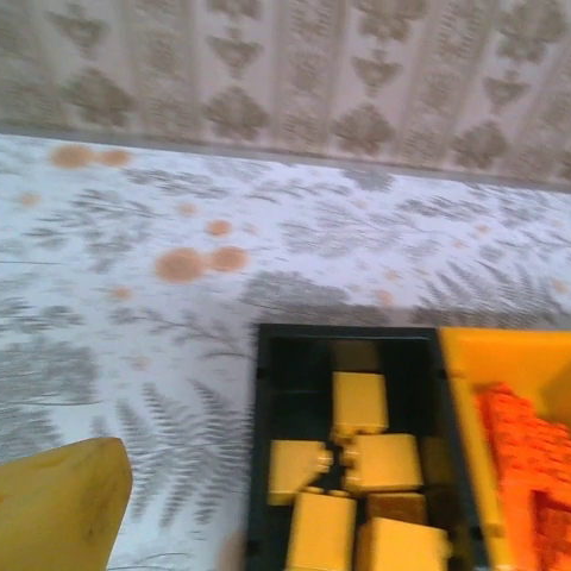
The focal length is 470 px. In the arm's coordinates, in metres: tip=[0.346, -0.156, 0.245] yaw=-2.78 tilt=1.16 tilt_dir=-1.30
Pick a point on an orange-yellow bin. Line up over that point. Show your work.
Orange-yellow bin: pixel (564, 371)
Where the gripper would land: below the picture
Offset right in the picture ≈ 0.192 m
Offset up in the picture ≈ 0.138 m
Picture right, in the arm's axes = (cos(yaw), sin(yaw)) = (cos(-2.78), sin(-2.78)) = (-0.935, -0.354)
Picture up, in the arm's axes = (-sin(yaw), cos(yaw)) = (0.354, -0.935)
Move = offset right × picture right + offset up × picture up = 0.192 × (-0.935, -0.354) + 0.138 × (0.354, -0.935) = (-0.131, -0.197) m
New position = tip + move = (0.346, -0.156) + (-0.131, -0.197) = (0.215, -0.353) m
Length of the move = √((-0.131)² + (-0.197)²) = 0.237 m
Lined up to begin with (within 0.02 m)? 0.237 ≥ 0.02, so no
